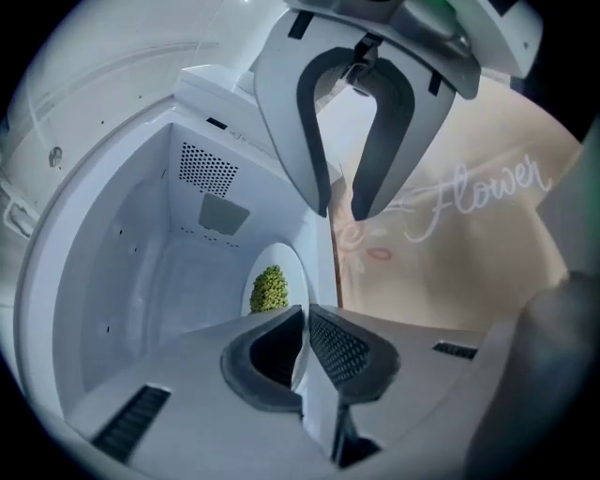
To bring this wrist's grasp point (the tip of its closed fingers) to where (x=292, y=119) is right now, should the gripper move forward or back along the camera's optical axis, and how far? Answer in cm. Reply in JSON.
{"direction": "back", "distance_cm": 5.6}

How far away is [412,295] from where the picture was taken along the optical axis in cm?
10.1

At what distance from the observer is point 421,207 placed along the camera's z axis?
116 mm

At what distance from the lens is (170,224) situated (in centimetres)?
22.2

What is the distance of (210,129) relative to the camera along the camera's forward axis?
10.7 centimetres

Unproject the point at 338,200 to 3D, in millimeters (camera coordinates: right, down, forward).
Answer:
(59, -61, 214)

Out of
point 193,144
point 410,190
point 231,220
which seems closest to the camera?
point 193,144

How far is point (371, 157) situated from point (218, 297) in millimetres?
336

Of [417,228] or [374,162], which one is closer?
[374,162]

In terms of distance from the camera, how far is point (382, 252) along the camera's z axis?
0.449 ft

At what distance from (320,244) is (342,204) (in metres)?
0.09

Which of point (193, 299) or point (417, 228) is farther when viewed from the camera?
point (193, 299)

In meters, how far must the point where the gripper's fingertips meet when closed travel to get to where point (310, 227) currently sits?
0.09

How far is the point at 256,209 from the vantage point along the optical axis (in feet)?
0.65

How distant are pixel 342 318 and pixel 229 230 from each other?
23.8cm

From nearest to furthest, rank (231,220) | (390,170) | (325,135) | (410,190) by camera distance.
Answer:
(390,170), (410,190), (231,220), (325,135)

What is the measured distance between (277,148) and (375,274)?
0.14 metres

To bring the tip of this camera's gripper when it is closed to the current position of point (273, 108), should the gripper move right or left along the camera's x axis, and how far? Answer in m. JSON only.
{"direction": "left", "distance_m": 0.021}

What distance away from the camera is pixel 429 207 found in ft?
0.36

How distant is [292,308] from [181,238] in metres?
0.29

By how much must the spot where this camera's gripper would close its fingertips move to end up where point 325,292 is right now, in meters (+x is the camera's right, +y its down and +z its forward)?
(0.016, 0.000, 0.023)

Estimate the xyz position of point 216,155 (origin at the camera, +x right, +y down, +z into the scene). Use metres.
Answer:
(-0.088, -0.086, 0.121)

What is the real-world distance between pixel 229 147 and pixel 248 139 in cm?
3.4

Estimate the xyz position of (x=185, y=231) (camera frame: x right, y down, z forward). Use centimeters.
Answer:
(-24.0, -1.6, 24.4)

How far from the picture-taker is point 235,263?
0.30 m

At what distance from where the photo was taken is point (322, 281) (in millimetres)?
136
